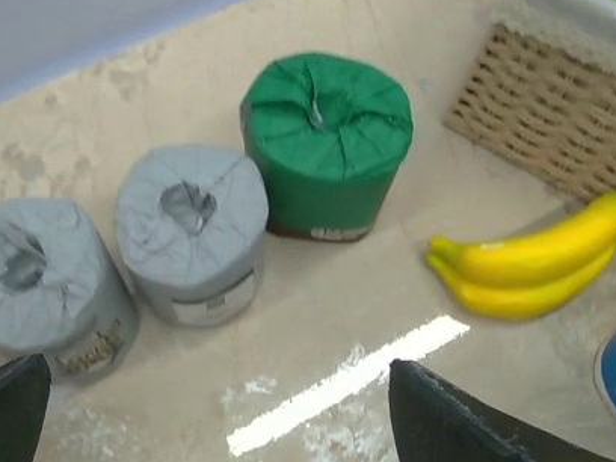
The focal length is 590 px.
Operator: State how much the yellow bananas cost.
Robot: The photo can't tell me what the bananas cost.
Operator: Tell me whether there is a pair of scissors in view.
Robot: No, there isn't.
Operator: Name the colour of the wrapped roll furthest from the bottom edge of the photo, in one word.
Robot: Green
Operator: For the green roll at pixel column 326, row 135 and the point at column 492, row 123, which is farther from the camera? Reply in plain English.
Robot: The point at column 492, row 123 lies farther out.
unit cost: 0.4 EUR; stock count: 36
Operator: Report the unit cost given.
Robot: 0.4 EUR
